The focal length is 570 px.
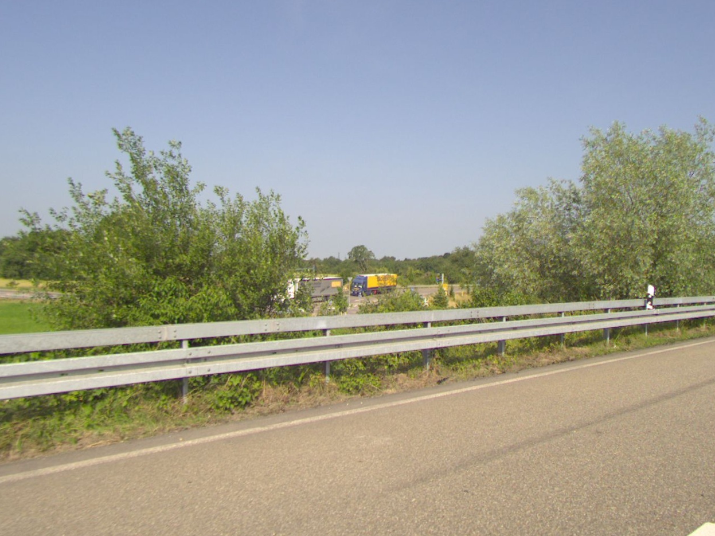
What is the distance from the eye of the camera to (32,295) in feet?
36.5

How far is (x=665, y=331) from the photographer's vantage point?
48.5ft

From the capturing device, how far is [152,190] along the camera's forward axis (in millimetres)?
9949

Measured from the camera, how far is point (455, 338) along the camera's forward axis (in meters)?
8.91

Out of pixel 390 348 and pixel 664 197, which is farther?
pixel 664 197

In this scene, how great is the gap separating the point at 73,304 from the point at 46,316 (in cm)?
69

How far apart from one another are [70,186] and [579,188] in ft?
65.1

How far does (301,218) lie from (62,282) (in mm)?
4839

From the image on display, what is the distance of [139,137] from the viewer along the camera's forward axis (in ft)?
31.7

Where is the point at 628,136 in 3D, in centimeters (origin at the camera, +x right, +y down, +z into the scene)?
(980, -460, 2071)

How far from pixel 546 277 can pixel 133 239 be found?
55.0ft

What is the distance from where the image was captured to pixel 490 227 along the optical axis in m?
25.3

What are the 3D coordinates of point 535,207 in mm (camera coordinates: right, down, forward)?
(7149, -2328, 22980)

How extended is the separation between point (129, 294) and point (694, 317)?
15.3 metres

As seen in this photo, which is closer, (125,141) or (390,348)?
(390,348)

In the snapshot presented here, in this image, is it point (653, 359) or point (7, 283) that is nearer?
point (653, 359)

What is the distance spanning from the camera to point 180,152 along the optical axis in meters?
10.9

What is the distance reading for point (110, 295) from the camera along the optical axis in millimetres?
9869

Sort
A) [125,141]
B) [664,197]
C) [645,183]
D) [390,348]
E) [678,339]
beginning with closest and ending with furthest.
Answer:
[390,348] → [125,141] → [678,339] → [664,197] → [645,183]

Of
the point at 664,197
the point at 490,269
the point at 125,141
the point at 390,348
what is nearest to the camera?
the point at 390,348

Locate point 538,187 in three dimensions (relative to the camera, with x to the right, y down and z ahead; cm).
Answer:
(740, -315, 2331)

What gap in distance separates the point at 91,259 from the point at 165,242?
1.39 meters

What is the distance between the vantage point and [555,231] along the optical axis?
69.2 feet
